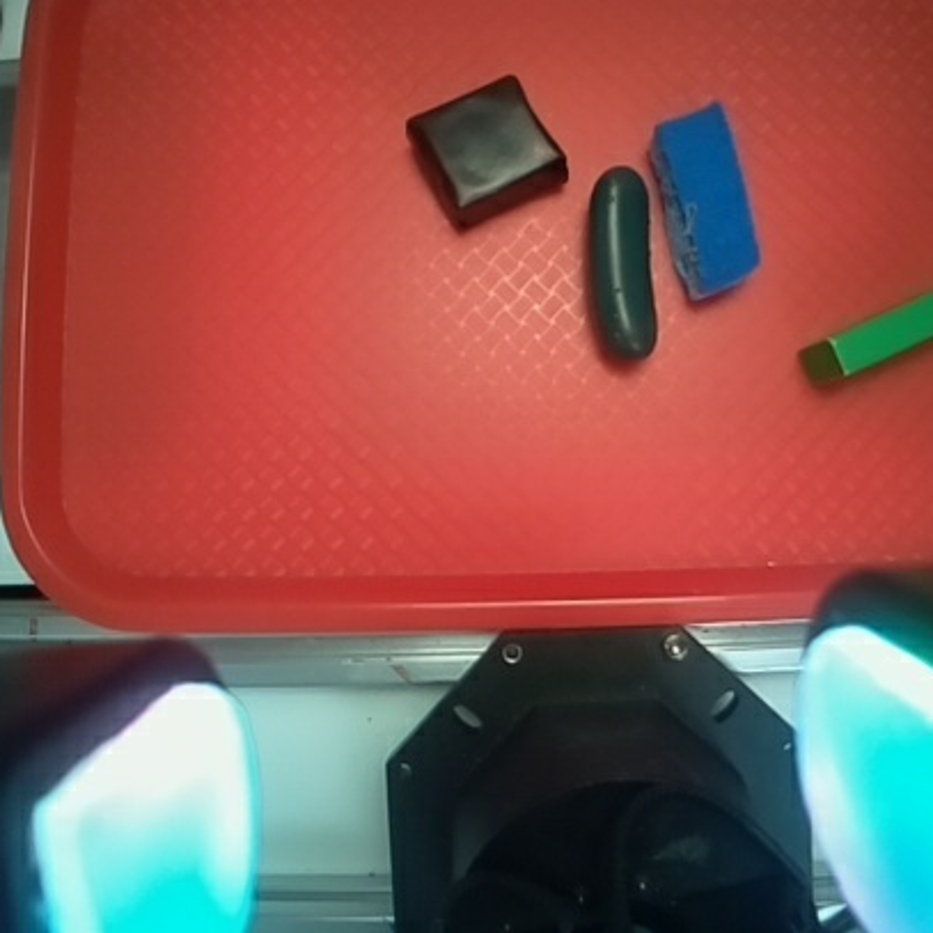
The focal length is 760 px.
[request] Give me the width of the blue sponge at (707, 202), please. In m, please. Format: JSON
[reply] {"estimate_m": 0.03}
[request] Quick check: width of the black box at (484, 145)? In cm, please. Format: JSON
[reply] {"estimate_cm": 5}
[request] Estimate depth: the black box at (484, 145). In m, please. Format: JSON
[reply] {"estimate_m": 0.29}
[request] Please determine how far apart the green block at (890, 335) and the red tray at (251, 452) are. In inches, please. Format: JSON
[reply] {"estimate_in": 10}
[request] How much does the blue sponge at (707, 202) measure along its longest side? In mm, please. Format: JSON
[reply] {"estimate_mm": 71}
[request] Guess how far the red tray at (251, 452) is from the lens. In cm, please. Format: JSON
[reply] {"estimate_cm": 29}
